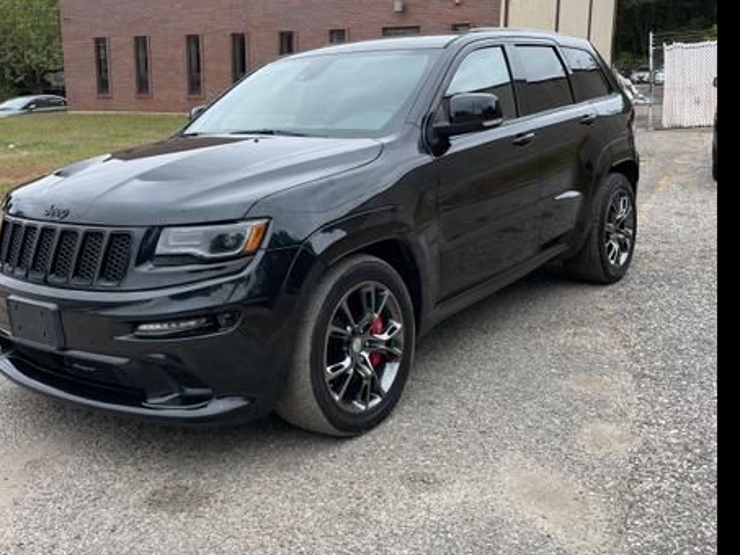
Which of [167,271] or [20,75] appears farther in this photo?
[20,75]

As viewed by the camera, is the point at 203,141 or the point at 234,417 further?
the point at 203,141

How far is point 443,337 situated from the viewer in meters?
4.78

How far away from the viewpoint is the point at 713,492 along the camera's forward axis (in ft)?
10.1

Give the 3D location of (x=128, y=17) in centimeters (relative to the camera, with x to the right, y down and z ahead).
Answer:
(-880, -949, 2821)

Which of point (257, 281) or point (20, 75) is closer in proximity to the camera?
point (257, 281)

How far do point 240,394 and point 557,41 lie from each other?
3.64 metres

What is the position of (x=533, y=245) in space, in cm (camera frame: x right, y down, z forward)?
(97, -19, 478)

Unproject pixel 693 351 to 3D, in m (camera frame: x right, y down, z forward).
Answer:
(1.80, 0.41, 4.57)

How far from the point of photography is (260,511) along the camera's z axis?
2.94 metres

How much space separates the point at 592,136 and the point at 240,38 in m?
23.1

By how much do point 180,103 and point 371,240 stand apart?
26.5m

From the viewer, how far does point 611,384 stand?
4.10 metres

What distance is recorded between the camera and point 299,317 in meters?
3.10

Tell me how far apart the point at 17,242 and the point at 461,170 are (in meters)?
2.10

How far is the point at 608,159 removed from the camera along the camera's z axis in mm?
5640

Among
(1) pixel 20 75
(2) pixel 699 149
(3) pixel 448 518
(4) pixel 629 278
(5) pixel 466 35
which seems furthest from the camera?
(1) pixel 20 75

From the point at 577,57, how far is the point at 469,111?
87.8 inches

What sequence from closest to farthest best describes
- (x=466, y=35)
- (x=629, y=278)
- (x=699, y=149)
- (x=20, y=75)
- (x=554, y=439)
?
(x=554, y=439) → (x=466, y=35) → (x=629, y=278) → (x=699, y=149) → (x=20, y=75)

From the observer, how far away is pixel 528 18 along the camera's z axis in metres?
24.2

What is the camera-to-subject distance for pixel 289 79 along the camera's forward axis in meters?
4.59

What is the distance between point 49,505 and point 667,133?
1858 centimetres

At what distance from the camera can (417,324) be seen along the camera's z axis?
3854mm
